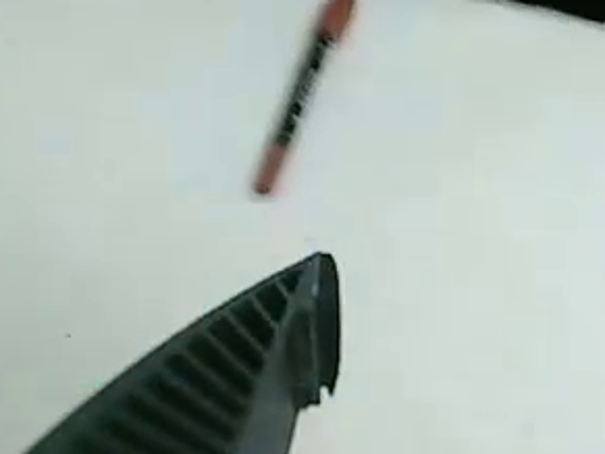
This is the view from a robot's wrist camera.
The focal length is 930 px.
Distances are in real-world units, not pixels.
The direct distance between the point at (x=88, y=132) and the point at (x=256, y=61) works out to 86mm.
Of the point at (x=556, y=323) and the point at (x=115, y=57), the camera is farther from the point at (x=115, y=57).
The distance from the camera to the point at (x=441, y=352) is 375mm.
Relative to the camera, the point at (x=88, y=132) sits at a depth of 434mm.
